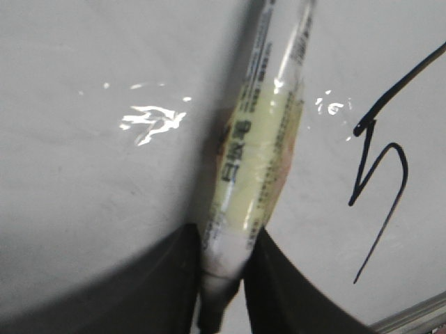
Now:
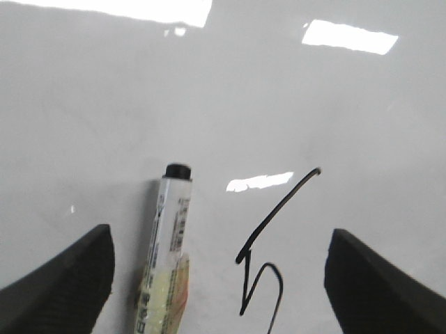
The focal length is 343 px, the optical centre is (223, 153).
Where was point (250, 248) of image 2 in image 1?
[375, 118]
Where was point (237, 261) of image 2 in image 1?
[356, 133]
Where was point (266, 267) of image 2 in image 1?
[391, 148]
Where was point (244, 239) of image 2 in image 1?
[369, 104]
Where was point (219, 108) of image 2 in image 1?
out of view
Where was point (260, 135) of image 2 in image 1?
out of view
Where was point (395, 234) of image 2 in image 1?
out of view
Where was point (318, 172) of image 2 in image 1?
out of view
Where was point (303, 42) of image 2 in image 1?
out of view
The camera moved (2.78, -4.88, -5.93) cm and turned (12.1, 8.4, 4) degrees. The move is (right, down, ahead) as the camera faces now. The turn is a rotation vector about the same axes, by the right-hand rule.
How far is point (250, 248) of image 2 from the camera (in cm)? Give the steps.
In image 1: (375, 118)
Lens distortion: small
Corrected for the turn = (375, 118) rotated by (-12.1, -8.4, -4) degrees = (318, 182)
Disparity in x = 318 − 250 = 68 px
Pixels from centre = 318 − 223 = 95 px
Depth = (focal length × move right − pixels from centre × move ahead) / disparity = (343 × 2.78 − 95 × (-5.93)) / 68 = (953.54 − (-563.35)) / 68 = 1516.89 / 68 = 22.3 cm
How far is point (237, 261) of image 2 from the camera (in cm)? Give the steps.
In image 1: (356, 133)
Lens distortion: small
Corrected for the turn = (356, 133) rotated by (-12.1, -8.4, -4) degrees = (302, 198)
Disparity in x = 302 − 237 = 65 px
Pixels from centre = 302 − 223 = 79 px
Depth = (focal length × move right − pixels from centre × move ahead) / disparity = (343 × 2.78 − 79 × (-5.93)) / 65 = (953.54 − (-468.47)) / 65 = 1422.01 / 65 = 21.9 cm
